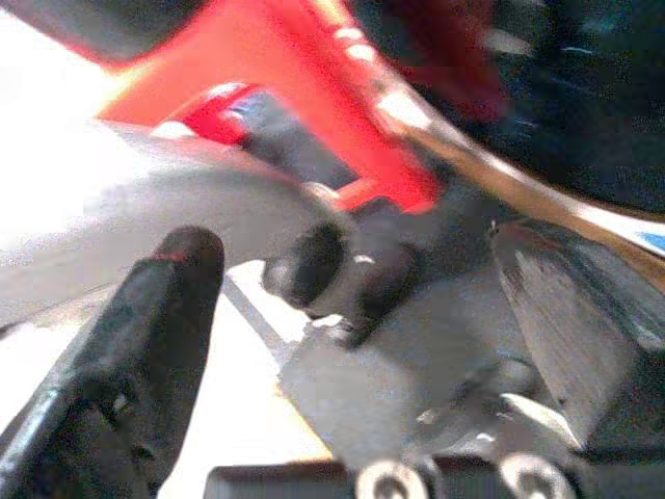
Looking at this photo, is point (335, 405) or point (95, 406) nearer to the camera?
point (95, 406)

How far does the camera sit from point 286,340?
0.755m

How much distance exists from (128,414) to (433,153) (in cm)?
70.8

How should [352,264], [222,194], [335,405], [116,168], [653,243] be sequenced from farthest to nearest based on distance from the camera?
[335,405] → [653,243] → [352,264] → [222,194] → [116,168]

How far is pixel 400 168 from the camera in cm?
58.2

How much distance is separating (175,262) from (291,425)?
719 millimetres

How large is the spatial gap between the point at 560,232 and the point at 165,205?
173 mm

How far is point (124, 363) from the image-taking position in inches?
2.39

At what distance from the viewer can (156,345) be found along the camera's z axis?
64 millimetres

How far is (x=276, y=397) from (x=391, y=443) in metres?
0.222

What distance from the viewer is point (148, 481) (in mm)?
67

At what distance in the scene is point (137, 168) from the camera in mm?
186

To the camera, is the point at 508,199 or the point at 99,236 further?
the point at 508,199

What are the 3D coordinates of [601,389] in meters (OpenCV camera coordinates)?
(0.043, 0.023, 0.066)

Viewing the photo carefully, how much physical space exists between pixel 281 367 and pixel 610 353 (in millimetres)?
728

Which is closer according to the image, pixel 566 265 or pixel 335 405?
pixel 566 265

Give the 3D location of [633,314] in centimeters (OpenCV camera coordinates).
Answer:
(4.4, 1.0, 6.1)

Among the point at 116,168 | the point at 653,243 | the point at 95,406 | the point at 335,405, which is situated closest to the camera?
the point at 95,406

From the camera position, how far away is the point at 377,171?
1.858 feet

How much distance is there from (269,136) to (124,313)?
2.807 feet

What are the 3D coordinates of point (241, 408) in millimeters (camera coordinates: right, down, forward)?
(-168, 300, 768)

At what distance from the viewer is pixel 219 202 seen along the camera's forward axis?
0.226 m

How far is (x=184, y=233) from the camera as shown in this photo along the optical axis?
0.285ft
